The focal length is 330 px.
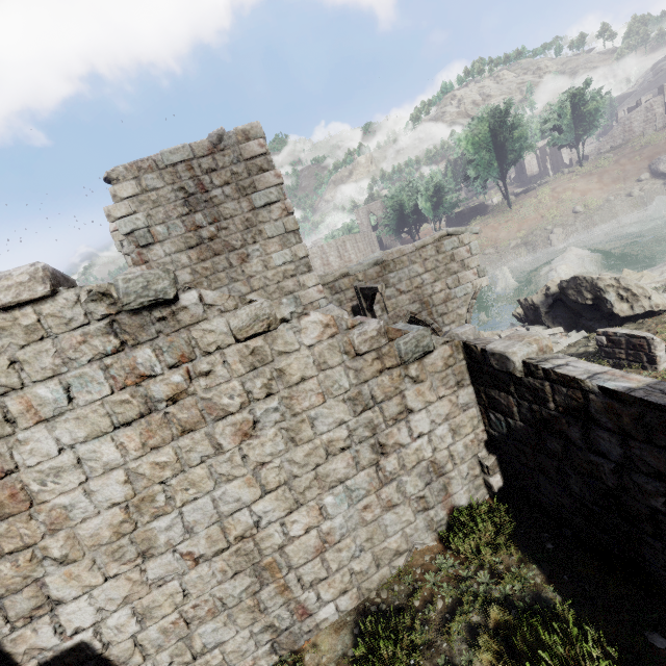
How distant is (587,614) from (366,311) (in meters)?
7.50

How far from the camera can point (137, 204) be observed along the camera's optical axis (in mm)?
8711

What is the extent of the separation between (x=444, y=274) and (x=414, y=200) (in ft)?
137

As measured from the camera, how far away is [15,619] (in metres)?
4.29

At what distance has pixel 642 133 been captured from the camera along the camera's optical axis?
4541 cm

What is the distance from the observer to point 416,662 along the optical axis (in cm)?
470

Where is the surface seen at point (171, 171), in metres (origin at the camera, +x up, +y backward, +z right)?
(4.24, -8.73, -4.24)

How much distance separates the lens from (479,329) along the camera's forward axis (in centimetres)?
2384

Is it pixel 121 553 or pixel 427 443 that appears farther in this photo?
pixel 427 443

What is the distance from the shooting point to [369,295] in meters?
9.40

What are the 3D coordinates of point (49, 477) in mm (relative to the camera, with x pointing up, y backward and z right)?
(-1856, -4289, -3652)

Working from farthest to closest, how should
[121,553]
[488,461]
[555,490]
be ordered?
[488,461] > [555,490] > [121,553]

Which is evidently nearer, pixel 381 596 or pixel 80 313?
pixel 80 313

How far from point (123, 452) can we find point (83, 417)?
68 cm

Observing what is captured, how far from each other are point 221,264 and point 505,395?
7.67 meters

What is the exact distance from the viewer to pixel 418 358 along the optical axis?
5.87 metres

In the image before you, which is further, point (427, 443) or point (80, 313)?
point (427, 443)

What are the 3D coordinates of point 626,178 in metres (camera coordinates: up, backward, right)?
(17.13, -36.91, 32.58)

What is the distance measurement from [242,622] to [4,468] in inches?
161

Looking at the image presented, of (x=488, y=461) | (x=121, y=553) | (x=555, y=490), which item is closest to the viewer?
(x=121, y=553)

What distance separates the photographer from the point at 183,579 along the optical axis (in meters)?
4.89

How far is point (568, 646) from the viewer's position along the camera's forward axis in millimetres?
3889

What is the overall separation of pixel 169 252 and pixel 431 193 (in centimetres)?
4489
